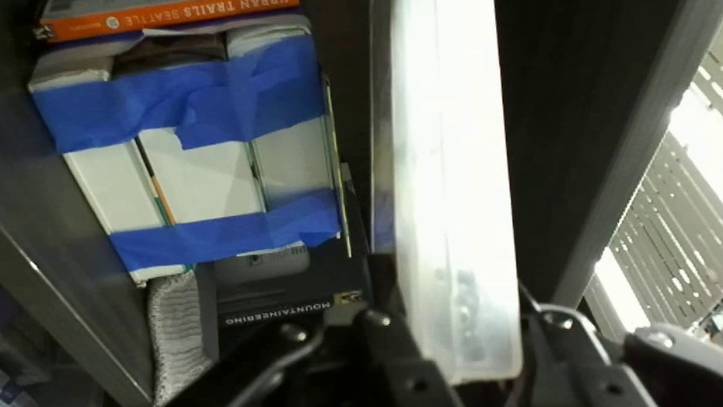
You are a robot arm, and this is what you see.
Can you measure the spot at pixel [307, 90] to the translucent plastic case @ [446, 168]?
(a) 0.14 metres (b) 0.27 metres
b
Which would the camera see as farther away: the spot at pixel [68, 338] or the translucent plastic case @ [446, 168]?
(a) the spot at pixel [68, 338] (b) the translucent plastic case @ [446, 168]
a
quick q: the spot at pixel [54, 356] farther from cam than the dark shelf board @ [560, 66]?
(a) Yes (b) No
a
